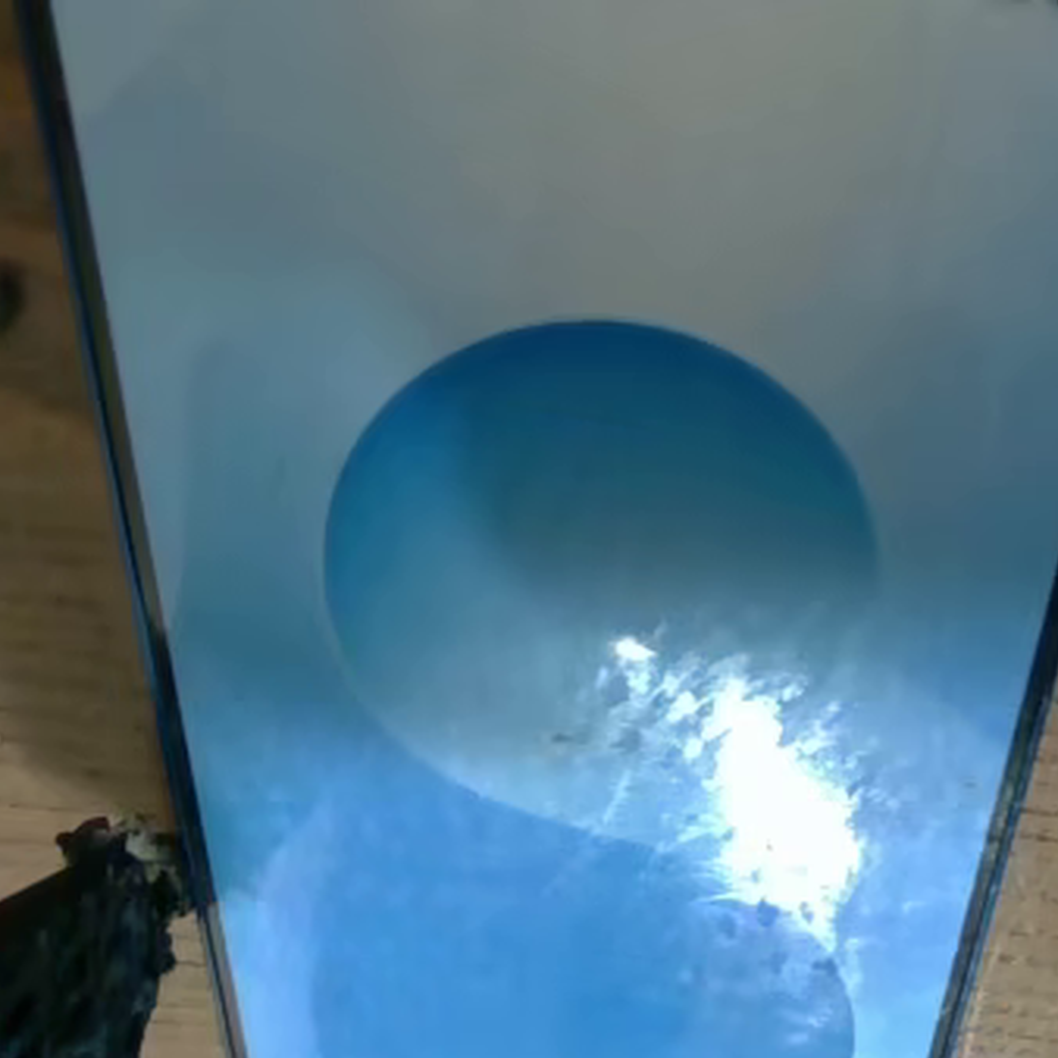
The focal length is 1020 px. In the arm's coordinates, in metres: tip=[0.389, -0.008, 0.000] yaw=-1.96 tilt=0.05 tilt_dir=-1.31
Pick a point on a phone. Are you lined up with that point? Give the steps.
Phone: pixel (618, 302)
Spot straight below the gripper: (654, 900)
Error right in the image ≈ -0.004 m
Error up in the image ≈ 0.057 m
Image right, in the arm's axes = (cos(yaw), sin(yaw)) = (cos(-1.96), sin(-1.96)) = (-0.379, -0.925)
Image up, in the arm's axes = (-sin(yaw), cos(yaw)) = (0.925, -0.379)
Move = error right × image right + error up × image up = -0.004 × (-0.379, -0.925) + 0.057 × (0.925, -0.379) = (0.054, -0.018) m
Target = tip + move = (0.389, -0.008) + (0.054, -0.018) = (0.443, -0.026) m
Distance to move = √(0.054² + (-0.018)²) = 0.057 m
Lined up (within 0.02 m)? 0.057 ≥ 0.02, so no
